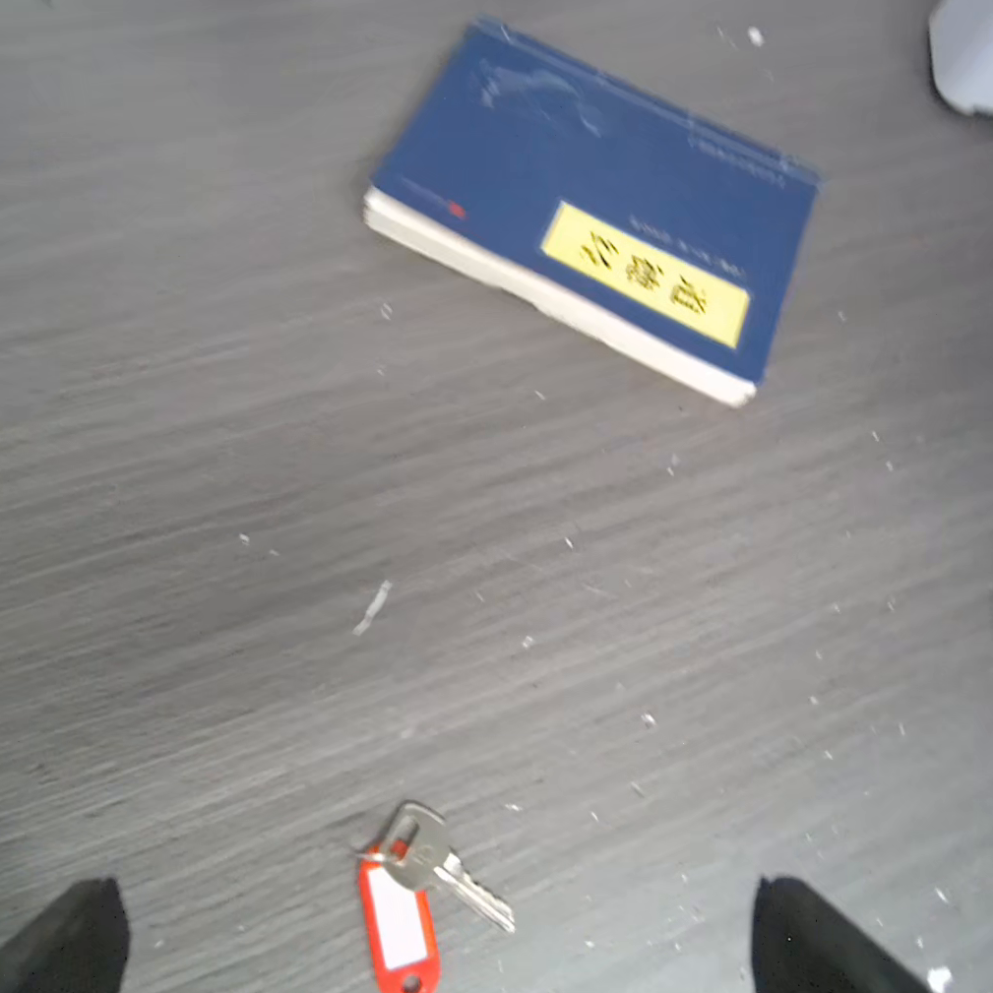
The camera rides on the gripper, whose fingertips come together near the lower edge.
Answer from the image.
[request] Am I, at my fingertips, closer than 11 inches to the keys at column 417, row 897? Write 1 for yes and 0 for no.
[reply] 1
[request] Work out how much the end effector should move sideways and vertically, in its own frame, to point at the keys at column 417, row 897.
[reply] 0.1 inches to the left / 4.6 inches down
